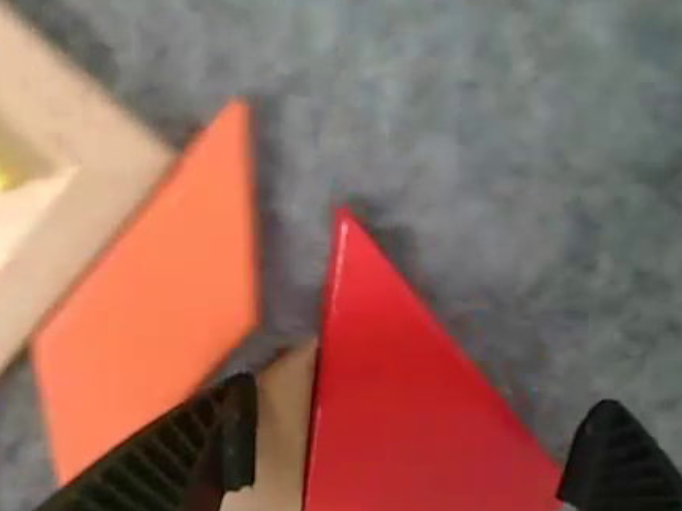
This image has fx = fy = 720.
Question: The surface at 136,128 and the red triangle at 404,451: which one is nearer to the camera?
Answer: The surface at 136,128 sits closer.

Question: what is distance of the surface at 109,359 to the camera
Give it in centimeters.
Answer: 11.0 cm or so.

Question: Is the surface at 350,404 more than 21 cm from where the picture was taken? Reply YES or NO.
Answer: NO.

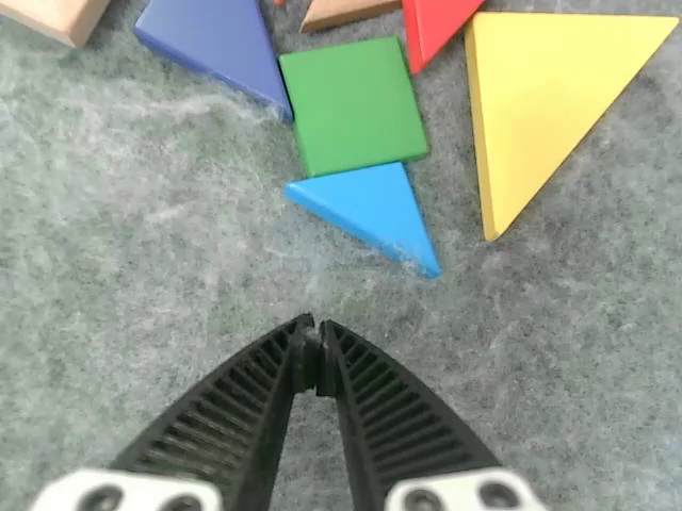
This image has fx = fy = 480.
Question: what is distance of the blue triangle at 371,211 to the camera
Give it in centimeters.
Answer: 12.9 cm or so.

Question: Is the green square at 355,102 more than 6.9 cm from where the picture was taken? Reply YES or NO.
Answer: YES.

